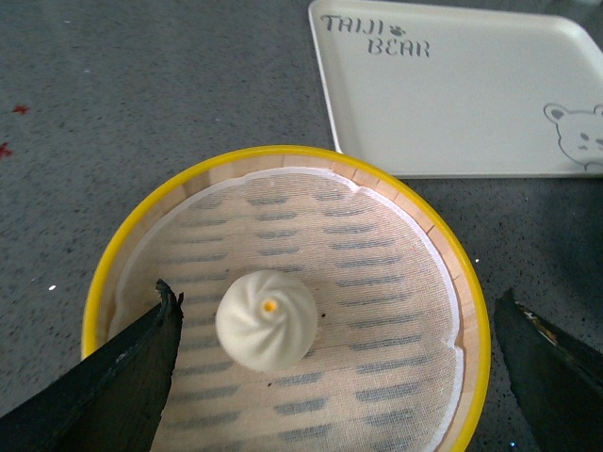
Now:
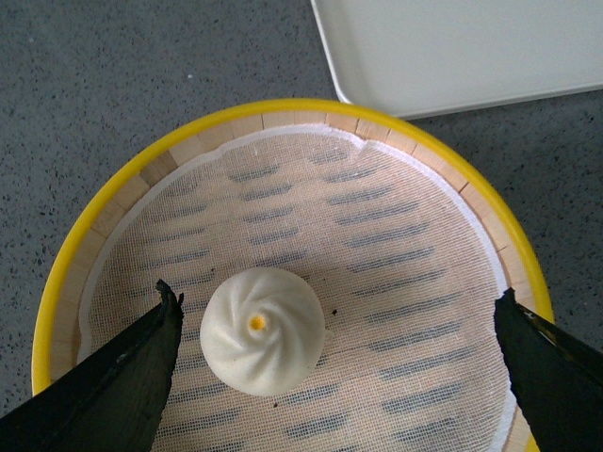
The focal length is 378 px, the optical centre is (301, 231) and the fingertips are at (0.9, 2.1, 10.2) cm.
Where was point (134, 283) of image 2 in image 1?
[160, 273]
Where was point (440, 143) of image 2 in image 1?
[414, 196]
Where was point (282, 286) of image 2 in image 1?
[289, 284]
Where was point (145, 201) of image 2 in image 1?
[179, 209]
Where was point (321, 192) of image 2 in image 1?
[320, 222]
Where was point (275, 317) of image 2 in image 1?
[284, 304]
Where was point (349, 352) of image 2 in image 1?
[332, 348]
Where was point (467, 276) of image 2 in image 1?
[428, 299]
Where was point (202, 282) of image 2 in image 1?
[217, 279]
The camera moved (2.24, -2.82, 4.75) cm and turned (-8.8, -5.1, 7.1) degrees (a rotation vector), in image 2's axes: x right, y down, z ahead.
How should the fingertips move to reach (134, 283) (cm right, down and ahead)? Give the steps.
In image 1: (160, 273)
Lens distortion: small
Without the rotation = (160, 273) rotated by (8.8, 5.1, -7.1) degrees = (201, 229)
Disparity in x = 201 − 134 = 67 px
Pixels from centre = 201 − 301 = -100 px
Depth = (focal length × move right − pixels from centre × move ahead) / disparity = (378 × 2.24 − (-100) × 4.75) / 67 = (846.72 − (-475)) / 67 = 1321.72 / 67 = 19.7 cm
Right of the camera = (x − centre x) × depth / focal length = (134 − 301) × 19.7 / 378 = -8.7 cm
Down from the camera = (y − centre y) × depth / focal length = (283 − 231) × 19.7 / 378 = 2.7 cm
Offset = (right, down, depth) − fingertips = (-8.7, 2.7, 19.7) − (0.9, 2.1, 10.2) = (-9.6, 0.6, 9.5) cm
Would closing now pinch that exact spot? no
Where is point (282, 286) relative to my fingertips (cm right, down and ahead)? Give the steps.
In image 1: (289, 284)
Lens distortion: small
Without the rotation = (289, 284) rotated by (8.8, 5.1, -7.1) degrees = (326, 225)
Disparity in y = 225 − 286 = -61 px
Pixels from centre = 225 − 231 = -6 px
Depth = (focal length × move down − pixels from centre × move ahead) / disparity = (378 × (-2.82) − (-6) × 4.75) / (-61) = (-1065.96 − (-28.5)) / (-61) = -1037.46 / (-61) = 17.0 cm
Right of the camera = (x − centre x) × depth / focal length = (282 − 301) × 17.0 / 378 = -0.9 cm
Down from the camera = (y − centre y) × depth / focal length = (286 − 231) × 17.0 / 378 = 2.5 cm
Offset = (right, down, depth) − fingertips = (-0.9, 2.5, 17.0) − (0.9, 2.1, 10.2) = (-1.8, 0.4, 6.8) cm
Would closing now pinch that exact spot? no
